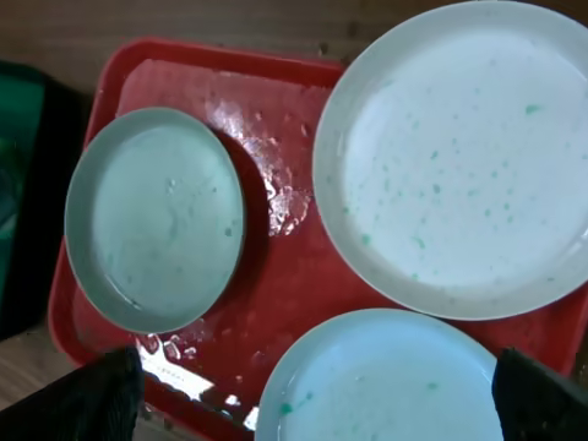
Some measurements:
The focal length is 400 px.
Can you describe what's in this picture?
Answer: Three pale, round dishes with small green specks sit on and around a wet red tray on a wooden surface, with dark gripper tips at the lower edges and a dark green and black object at the left.
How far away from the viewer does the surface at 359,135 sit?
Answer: About 26.9 cm.
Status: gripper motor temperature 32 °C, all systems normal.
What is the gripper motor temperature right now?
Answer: 32 °C
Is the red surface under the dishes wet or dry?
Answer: Wet, with shiny droplets.
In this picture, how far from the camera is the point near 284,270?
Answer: About 30.4 cm.
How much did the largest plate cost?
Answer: The photo can't tell me what that plate cost.
